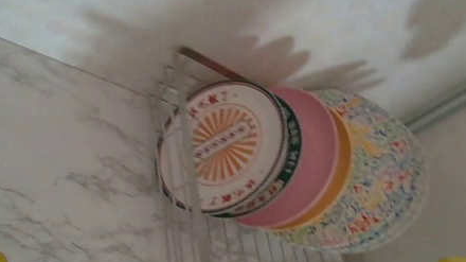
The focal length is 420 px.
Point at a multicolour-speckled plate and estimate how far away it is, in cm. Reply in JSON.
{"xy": [381, 199], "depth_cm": 56.1}
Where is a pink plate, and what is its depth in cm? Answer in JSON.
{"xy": [316, 170], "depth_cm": 49.7}
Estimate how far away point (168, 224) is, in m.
0.530
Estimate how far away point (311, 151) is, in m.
0.501
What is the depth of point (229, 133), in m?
0.525
